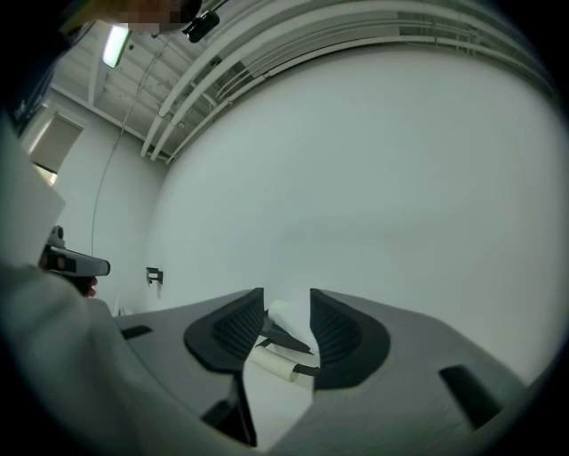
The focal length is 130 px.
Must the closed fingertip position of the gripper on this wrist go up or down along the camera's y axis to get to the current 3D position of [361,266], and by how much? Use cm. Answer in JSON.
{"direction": "down", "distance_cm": 3.1}

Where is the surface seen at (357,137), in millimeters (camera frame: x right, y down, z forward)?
(204, -246, 314)

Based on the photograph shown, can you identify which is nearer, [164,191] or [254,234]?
[254,234]

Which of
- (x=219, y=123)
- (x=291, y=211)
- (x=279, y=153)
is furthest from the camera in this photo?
(x=219, y=123)

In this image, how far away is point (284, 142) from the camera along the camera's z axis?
448 mm

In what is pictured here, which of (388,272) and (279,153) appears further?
(279,153)

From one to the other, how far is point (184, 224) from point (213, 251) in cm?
39.8

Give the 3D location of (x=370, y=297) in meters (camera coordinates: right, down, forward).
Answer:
(0.163, 0.140, 0.216)

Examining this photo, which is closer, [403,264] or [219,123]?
[403,264]

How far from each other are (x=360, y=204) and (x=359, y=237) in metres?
0.074

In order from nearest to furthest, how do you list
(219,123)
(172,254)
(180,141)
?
(172,254) → (219,123) → (180,141)

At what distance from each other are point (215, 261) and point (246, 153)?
0.469 m

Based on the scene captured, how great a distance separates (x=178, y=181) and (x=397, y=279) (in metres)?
1.584

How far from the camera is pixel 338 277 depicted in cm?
25.6

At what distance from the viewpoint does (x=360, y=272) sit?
238mm

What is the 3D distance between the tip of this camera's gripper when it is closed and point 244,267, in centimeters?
30.0

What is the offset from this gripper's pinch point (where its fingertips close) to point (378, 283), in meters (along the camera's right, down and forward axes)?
(0.185, 0.060, 0.109)

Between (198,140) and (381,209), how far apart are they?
1.687 m

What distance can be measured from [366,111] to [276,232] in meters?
0.485

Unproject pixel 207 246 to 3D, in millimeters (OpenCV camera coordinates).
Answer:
(-317, 88, 497)

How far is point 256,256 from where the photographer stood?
1.204 feet

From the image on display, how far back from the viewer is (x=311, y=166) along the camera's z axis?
36.0cm

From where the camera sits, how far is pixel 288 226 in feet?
1.129

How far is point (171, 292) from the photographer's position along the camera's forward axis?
599 mm

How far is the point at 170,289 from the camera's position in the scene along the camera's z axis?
2.006ft

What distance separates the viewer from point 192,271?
515 millimetres

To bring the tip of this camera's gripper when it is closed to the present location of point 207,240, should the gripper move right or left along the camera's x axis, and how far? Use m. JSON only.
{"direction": "left", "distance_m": 0.315}
